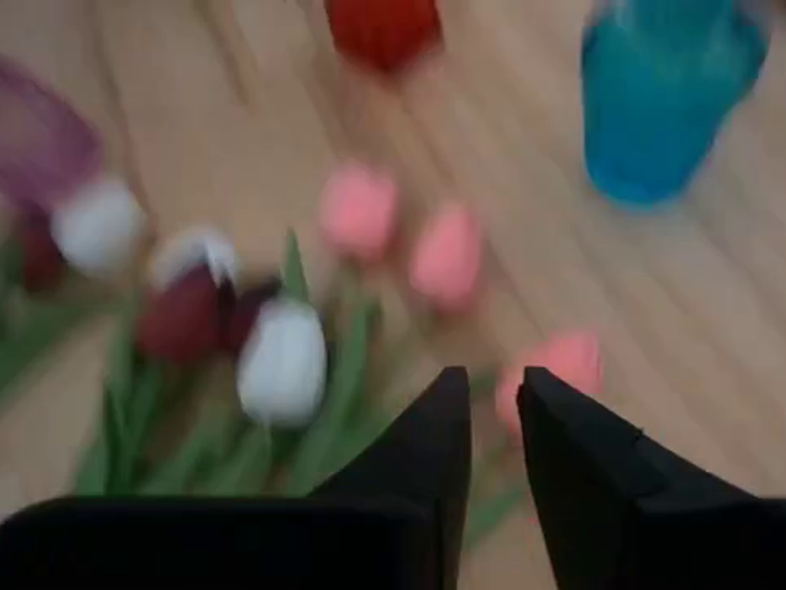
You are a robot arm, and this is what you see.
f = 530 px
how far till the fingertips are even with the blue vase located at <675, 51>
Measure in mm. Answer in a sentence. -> For the fingertips to be even with the blue vase located at <675, 51>, the arm must advance 111 mm.
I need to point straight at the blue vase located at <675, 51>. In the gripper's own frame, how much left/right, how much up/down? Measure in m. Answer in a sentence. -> Aligning the claw with the blue vase located at <675, 51> in the gripper's frame takes 0.070 m right and 0.071 m up.
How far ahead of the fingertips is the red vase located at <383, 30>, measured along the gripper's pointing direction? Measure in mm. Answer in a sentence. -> The along-axis distance from the fingertips to the red vase located at <383, 30> works out to 232 mm.
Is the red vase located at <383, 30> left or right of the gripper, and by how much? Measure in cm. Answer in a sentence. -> Lining my fingers up with the red vase located at <383, 30> takes a sideways move of 4.7 cm left.
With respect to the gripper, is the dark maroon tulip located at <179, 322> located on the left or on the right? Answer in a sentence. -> With respect to the fingers, the dark maroon tulip located at <179, 322> is located on the left.
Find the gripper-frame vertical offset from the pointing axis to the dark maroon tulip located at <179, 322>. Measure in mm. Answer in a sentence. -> For the arm to point straight at the dark maroon tulip located at <179, 322>, its up/down shift in the gripper's frame is 36 mm down.
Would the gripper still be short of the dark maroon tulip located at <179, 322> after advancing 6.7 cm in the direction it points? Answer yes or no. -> yes
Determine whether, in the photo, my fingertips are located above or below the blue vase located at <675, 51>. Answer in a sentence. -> The fingertips appear below the blue vase located at <675, 51> in the photo.
